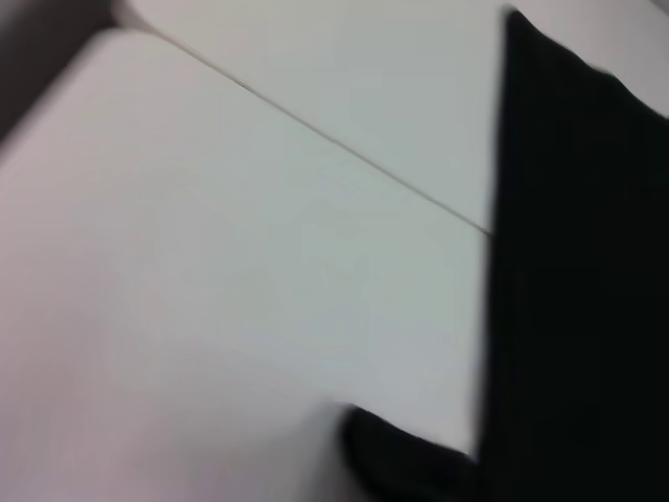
depth from camera for the spot at pixel [151, 144]
Tell me briefly.

30.5 centimeters, roughly.

What's the 3D distance the spot at pixel [249, 348] to the spot at pixel [138, 322]? Tell me briefly.

4.9 centimeters

Is the gap between the camera and the spot at pixel [260, 322] smaller than 40 centimeters? Answer yes or no.

yes

Is it the case that the spot at pixel [536, 123] lies farther from the camera than the spot at pixel [307, 341]? Answer yes or no.

yes

